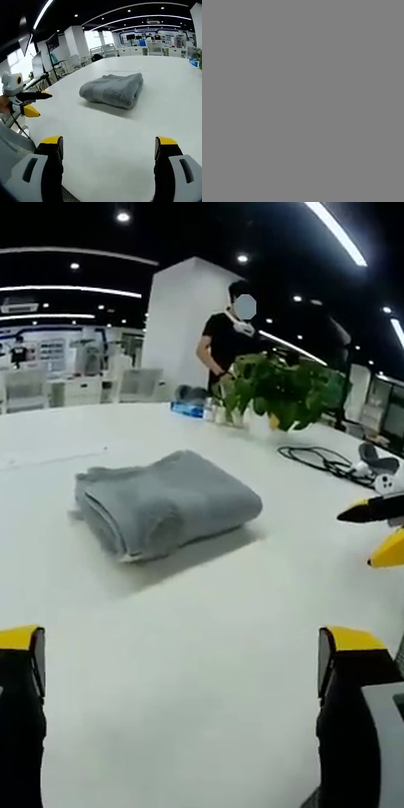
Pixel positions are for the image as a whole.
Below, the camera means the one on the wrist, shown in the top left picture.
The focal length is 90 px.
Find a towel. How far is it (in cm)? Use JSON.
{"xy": [113, 89], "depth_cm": 24.5}
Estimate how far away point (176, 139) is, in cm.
12.7
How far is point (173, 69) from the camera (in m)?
0.421
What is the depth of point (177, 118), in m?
0.166
